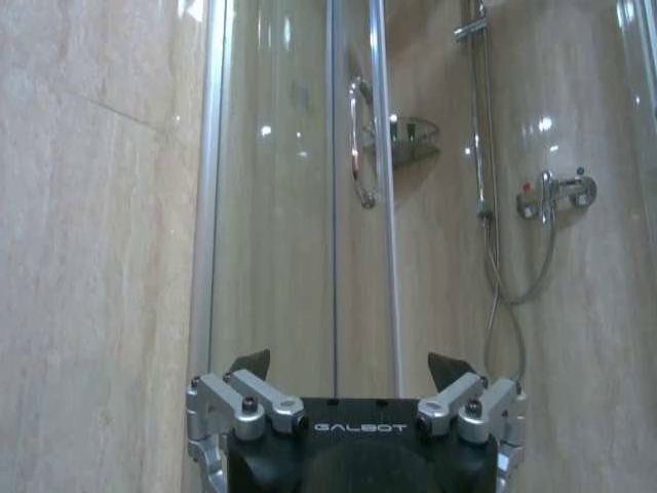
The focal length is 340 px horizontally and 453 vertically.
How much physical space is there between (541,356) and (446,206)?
0.497 m

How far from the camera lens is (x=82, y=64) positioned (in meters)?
0.626

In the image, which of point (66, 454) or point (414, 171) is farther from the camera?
point (414, 171)

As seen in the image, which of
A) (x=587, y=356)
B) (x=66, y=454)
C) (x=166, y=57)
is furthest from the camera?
(x=587, y=356)

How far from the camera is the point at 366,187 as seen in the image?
0.514 metres

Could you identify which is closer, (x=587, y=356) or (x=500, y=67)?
(x=587, y=356)

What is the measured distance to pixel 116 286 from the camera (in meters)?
0.625

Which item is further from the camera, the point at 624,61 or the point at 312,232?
the point at 624,61

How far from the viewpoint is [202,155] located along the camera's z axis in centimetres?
77.2

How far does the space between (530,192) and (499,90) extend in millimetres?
314

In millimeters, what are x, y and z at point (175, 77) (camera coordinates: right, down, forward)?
(-364, -292, 760)

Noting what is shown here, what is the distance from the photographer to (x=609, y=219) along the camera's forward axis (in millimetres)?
969

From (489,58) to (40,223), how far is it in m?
1.364

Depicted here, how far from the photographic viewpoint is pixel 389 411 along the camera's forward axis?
132 mm

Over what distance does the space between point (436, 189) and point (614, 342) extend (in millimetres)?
656

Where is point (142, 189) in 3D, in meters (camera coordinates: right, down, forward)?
(-0.392, -0.090, 0.679)

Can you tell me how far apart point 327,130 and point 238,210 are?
0.320 m

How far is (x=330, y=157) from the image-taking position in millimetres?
550

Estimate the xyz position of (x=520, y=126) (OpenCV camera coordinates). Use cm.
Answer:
(64.5, -31.4, 114.9)

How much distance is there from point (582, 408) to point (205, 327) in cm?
103.0

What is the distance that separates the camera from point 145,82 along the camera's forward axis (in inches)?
27.93

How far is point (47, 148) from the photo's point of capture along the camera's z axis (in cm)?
57.3

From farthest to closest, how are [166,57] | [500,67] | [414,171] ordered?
[414,171], [500,67], [166,57]
